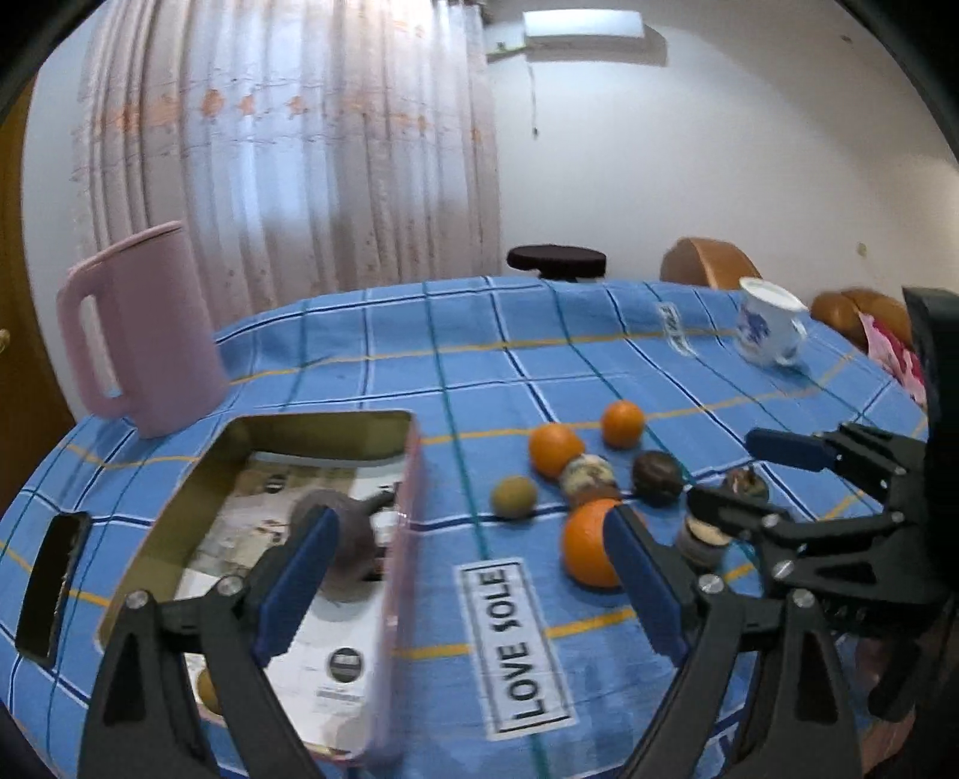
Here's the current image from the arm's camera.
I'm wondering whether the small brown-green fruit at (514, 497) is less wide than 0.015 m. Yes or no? No
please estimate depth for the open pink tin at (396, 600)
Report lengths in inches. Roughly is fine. I'd say 5 in.
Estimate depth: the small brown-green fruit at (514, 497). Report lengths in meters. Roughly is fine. Approximately 0.20 m.
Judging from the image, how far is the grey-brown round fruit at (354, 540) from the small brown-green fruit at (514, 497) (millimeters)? Approximately 93 mm.
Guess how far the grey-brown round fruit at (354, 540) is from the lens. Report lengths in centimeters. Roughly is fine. The grey-brown round fruit at (354, 540) sits about 16 cm away.
